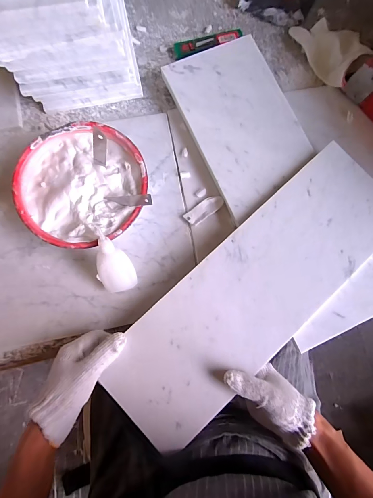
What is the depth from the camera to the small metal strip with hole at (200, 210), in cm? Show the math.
Edges: (186, 221), (222, 197)
Real span across the view ≈ 6.3 cm
Span in pixels = √((222 − 186)² + (221 − 197)²) = 43 px
Focal length ≈ 280 px
Distance = focal length × real span / span in pixels = 280 × 6.3 / 43 = 41.0 cm
